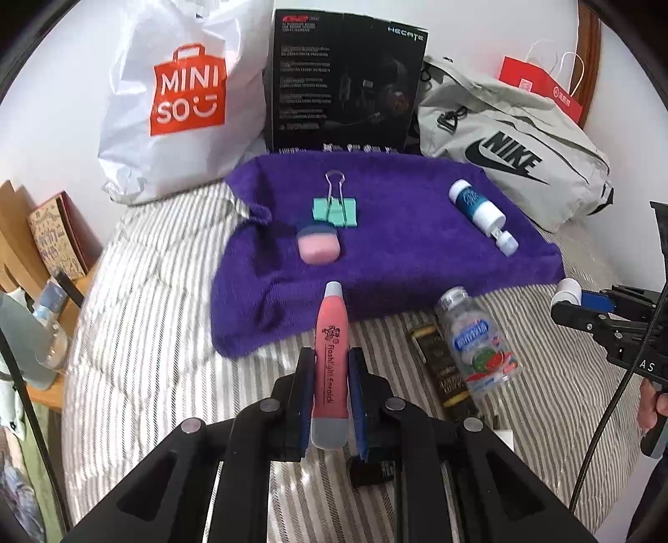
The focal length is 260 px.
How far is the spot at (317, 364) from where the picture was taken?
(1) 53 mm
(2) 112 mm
2
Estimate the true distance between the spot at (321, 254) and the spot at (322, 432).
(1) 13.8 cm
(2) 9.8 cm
1
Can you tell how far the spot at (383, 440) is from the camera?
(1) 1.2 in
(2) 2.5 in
2
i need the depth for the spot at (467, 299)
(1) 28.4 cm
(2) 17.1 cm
2
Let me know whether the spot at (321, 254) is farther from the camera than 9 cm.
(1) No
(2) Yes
2
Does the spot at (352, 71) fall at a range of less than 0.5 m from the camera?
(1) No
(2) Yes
2
